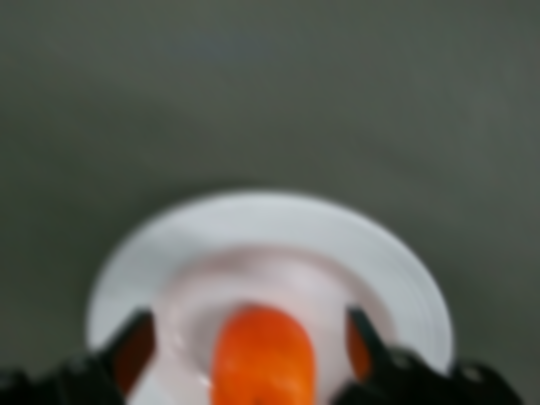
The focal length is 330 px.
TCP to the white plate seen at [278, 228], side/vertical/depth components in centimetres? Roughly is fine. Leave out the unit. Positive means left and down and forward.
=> (-1, -5, 2)
